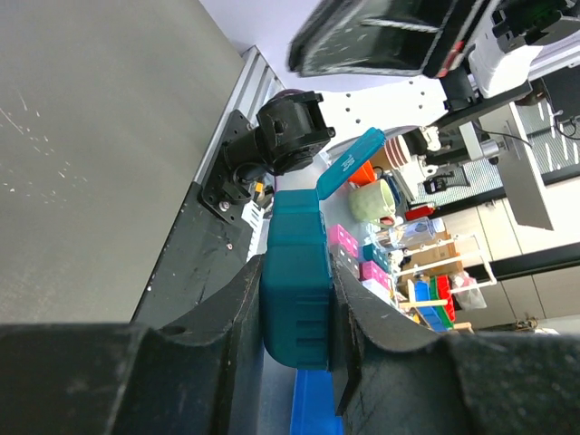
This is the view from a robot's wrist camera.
Looking through the camera, the point at 338,249 is about sixty-eight centimetres away.
The point at 338,249 and the point at 400,51 sit about fifty-one centimetres from each other.
Taking depth into account, the point at 62,69 and the point at 476,287 are three hundred seventy-six centimetres apart.
The point at 389,112 sits forty-six centimetres from the camera.
Of the point at 476,287 and the point at 400,51, the one in front from the camera's view is the point at 400,51.
In this image, the depth of the point at 62,69 is roughly thirty-three centimetres.
